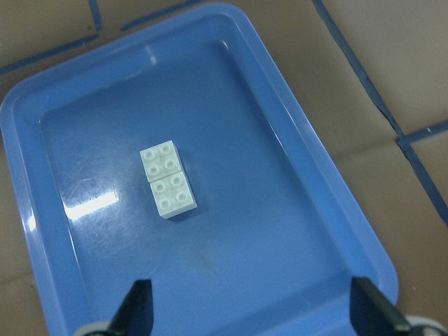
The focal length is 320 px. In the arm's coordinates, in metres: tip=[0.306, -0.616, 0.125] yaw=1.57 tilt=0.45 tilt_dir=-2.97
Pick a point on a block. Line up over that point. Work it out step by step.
Block: pixel (171, 192)
Spot straight below the gripper: (253, 286)
Gap right in the image ≈ -0.068 m
Gap up in the image ≈ 0.079 m
Image right, in the arm's axes = (cos(yaw), sin(yaw)) = (cos(1.57), sin(1.57)) = (0.001, 1.000)
Image up, in the arm's axes = (-sin(yaw), cos(yaw)) = (-1.000, 0.001)
Move = gap right * image right + gap up * image up = -0.068 * (0.001, 1.000) + 0.079 * (-1.000, 0.001) = (-0.079, -0.068) m
Goal = tip + move = (0.306, -0.616) + (-0.079, -0.068) = (0.227, -0.684) m
Length of the move = sqrt((-0.079)^2 + (-0.068)^2) = 0.104 m
Already lined up (within 0.02 m)? 0.104 >= 0.02, so no
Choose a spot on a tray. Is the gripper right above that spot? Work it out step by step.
Tray: pixel (262, 260)
Spot straight below the gripper: (253, 286)
Gap right in the image ≈ 0.009 m
Gap up in the image ≈ 0.021 m
Image right, in the arm's axes = (cos(yaw), sin(yaw)) = (cos(1.57), sin(1.57)) = (0.001, 1.000)
Image up, in the arm's axes = (-sin(yaw), cos(yaw)) = (-1.000, 0.001)
Move = gap right * image right + gap up * image up = 0.009 * (0.001, 1.000) + 0.021 * (-1.000, 0.001) = (-0.021, 0.009) m
Goal = tip + move = (0.306, -0.616) + (-0.021, 0.009) = (0.285, -0.607) m
Length of the move = sqrt((-0.021)^2 + 0.009^2) = 0.023 m
Lined up (within 0.02 m)? 0.023 >= 0.02, so no
